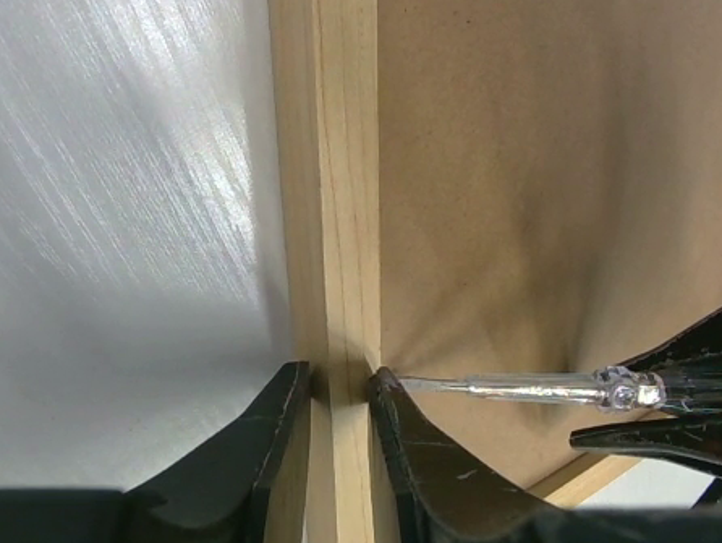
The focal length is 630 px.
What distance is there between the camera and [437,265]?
0.176m

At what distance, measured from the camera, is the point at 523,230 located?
0.645ft

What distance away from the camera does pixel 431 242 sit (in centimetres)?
17.2

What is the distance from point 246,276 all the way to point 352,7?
0.193ft

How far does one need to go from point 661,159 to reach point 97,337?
0.668 feet

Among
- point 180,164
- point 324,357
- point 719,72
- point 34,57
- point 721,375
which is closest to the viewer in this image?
point 34,57

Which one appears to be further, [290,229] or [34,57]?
[290,229]

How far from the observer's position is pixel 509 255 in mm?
196

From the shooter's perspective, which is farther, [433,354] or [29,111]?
[433,354]

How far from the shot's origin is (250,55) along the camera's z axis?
0.124m

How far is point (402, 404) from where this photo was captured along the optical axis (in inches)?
4.52

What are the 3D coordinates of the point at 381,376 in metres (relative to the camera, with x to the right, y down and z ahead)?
(0.004, 0.023, 0.136)

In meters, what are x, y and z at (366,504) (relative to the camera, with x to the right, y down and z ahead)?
(0.001, 0.063, 0.169)

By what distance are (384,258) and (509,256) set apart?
5.1 centimetres

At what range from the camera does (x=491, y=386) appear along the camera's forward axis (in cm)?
18.2

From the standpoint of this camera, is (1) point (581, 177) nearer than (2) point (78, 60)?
No

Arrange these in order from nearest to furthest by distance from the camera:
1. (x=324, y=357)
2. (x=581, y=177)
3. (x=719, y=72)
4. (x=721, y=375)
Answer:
1. (x=324, y=357)
2. (x=721, y=375)
3. (x=581, y=177)
4. (x=719, y=72)

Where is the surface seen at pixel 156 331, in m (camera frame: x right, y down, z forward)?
(-0.042, 0.012, 0.128)

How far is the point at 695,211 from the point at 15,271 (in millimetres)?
250

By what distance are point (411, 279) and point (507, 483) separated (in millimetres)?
93

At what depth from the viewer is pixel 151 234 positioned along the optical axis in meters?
0.121

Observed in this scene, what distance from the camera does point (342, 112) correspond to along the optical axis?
131mm

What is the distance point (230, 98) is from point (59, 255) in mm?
44
